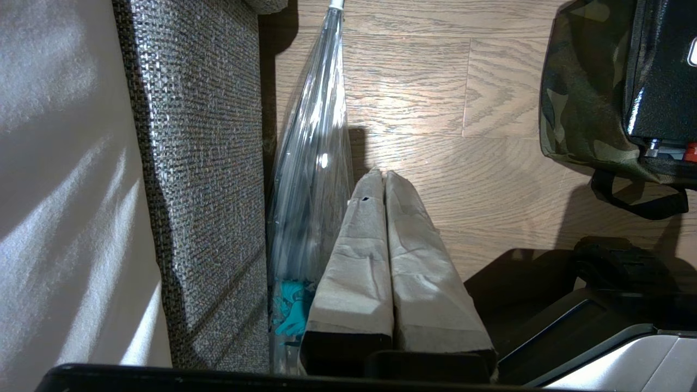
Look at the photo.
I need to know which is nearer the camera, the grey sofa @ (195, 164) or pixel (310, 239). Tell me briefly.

the grey sofa @ (195, 164)

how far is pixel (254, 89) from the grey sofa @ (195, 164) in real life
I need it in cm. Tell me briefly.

About 15.7 centimeters, straight-line.

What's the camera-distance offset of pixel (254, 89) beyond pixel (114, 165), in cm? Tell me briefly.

Just about 19.6 centimeters.

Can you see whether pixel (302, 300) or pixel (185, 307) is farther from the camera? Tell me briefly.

Probably pixel (302, 300).

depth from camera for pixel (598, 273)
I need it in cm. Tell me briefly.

Around 46.9 centimeters.

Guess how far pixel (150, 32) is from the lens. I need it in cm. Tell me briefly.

About 19.7 centimeters.

